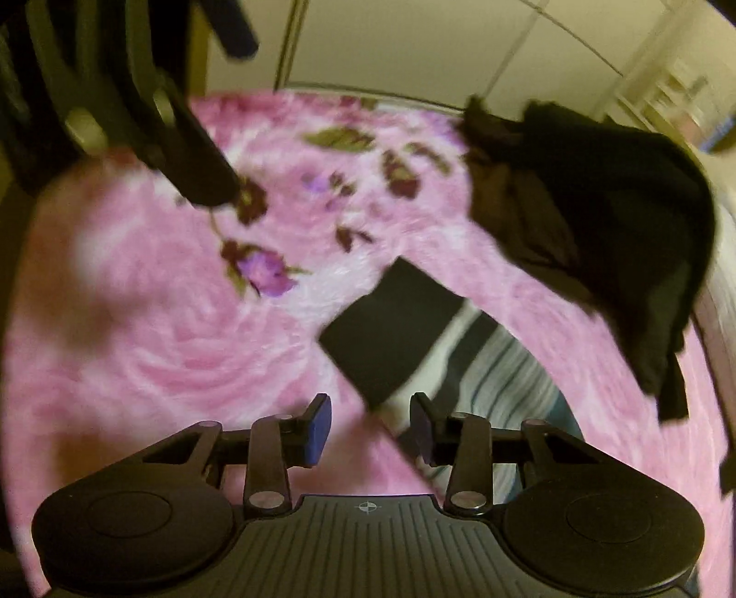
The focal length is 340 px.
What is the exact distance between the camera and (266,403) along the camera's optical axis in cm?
14.5

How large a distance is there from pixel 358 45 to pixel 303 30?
20.2cm

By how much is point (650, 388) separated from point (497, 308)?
206 millimetres

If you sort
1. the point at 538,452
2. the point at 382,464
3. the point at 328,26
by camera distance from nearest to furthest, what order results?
1. the point at 538,452
2. the point at 382,464
3. the point at 328,26

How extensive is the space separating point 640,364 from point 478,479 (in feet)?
0.996

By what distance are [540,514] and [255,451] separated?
0.063m

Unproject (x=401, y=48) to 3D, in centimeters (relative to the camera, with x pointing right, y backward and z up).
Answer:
(10.8, -93.0, 95.3)

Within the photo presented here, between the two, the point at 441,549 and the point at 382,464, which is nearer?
the point at 441,549

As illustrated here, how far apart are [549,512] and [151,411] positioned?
0.500 feet

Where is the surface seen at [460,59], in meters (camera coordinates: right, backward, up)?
(0.346, -1.007, 0.999)

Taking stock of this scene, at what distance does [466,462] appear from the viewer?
0.226ft

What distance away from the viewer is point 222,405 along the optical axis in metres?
0.138

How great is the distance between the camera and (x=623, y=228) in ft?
0.745

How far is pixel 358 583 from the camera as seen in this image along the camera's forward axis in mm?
38

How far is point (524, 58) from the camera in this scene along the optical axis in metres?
1.010

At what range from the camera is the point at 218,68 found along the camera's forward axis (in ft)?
2.597

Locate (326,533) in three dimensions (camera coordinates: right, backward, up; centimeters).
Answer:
(-0.7, -4.8, -3.6)

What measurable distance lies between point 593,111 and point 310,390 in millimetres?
2083

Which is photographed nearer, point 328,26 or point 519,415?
point 519,415

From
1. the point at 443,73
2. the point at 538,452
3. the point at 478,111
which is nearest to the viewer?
the point at 538,452

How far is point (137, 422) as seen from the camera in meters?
0.121

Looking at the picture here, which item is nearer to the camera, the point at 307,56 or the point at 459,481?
the point at 459,481

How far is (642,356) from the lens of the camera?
25.2cm
